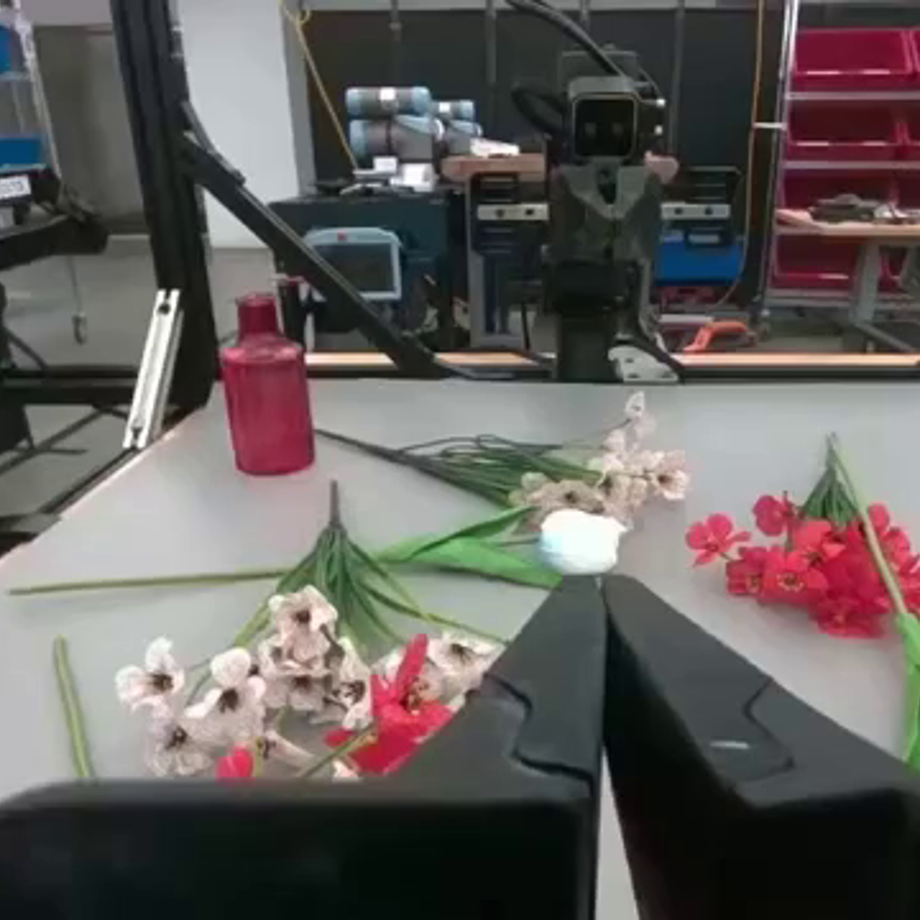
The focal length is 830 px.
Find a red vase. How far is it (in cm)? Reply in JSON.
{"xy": [261, 361], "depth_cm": 57.8}
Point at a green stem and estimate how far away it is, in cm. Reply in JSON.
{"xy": [65, 665], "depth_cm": 38.6}
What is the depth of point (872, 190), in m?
4.172
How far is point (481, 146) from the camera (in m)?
3.005
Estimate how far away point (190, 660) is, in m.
0.393
